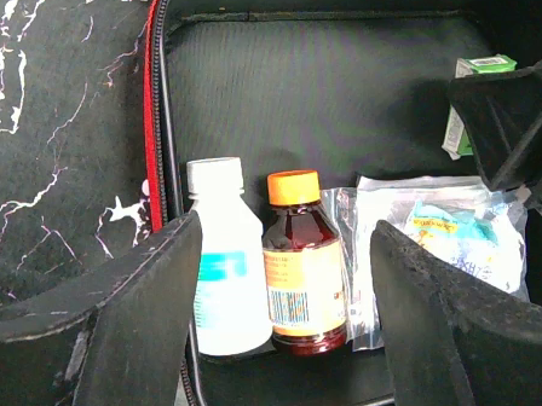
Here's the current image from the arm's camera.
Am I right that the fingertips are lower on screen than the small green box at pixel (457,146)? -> yes
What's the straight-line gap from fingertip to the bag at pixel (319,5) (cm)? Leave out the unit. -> 17.2
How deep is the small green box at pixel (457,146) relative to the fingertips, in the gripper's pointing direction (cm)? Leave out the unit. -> 12.6
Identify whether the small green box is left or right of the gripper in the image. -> right
